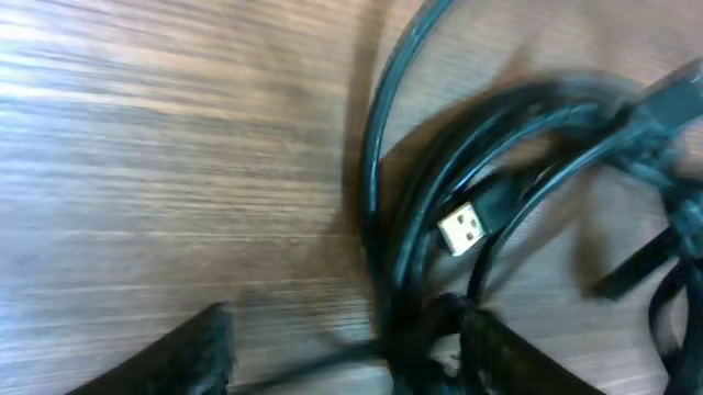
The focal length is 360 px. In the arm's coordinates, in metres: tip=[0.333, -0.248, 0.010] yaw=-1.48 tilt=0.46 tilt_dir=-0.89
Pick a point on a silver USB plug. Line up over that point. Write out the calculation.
Silver USB plug: at (462, 228)
Where the gripper would land: (322, 288)
Error right in the picture ≈ 0.042 m
Error up in the picture ≈ 0.020 m
Picture right, in the arm's axes = (cos(yaw), sin(yaw)) = (cos(-1.48), sin(-1.48)) = (0.091, -0.996)
Picture up, in the arm's axes = (-sin(yaw), cos(yaw)) = (0.996, 0.091)
Move = error right · picture right + error up · picture up = 0.042 · (0.091, -0.996) + 0.020 · (0.996, 0.091) = (0.024, -0.040) m
Target = tip + move = (0.333, -0.248) + (0.024, -0.040) = (0.357, -0.288) m
Distance to move = √(0.024² + (-0.040)²) = 0.047 m
Lined up already (within 0.02 m)? 0.047 ≥ 0.02, so no
